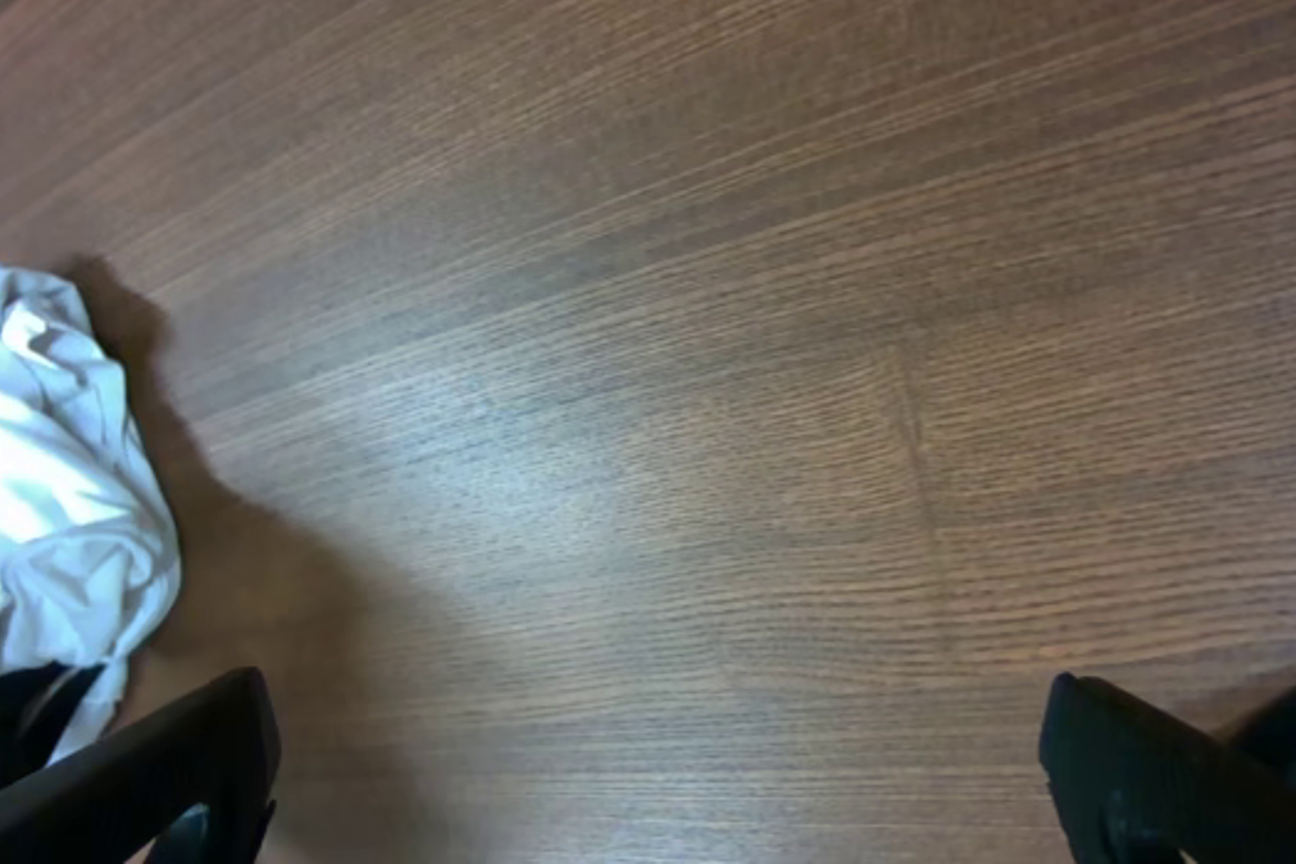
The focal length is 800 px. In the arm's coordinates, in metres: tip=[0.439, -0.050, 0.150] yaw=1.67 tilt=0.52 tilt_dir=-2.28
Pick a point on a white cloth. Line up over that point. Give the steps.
White cloth: at (33, 517)
Going straight down, the gripper lands at: (873, 500)
Error right in the picture ≈ -0.333 m
Error up in the picture ≈ -0.022 m
Picture right, in the arm's axes = (cos(yaw), sin(yaw)) = (cos(1.67), sin(1.67)) = (-0.099, 0.995)
Picture up, in the arm's axes = (-sin(yaw), cos(yaw)) = (-0.995, -0.099)
Move = error right × picture right + error up × picture up = -0.333 × (-0.099, 0.995) + (-0.022) × (-0.995, -0.099) = (0.055, -0.329) m
New position = tip + move = (0.439, -0.050) + (0.055, -0.329) = (0.494, -0.379) m
Distance to move = √(0.055² + (-0.329)²) = 0.334 m
Lined up to begin with (within 0.02 m)? 0.334 ≥ 0.02, so no
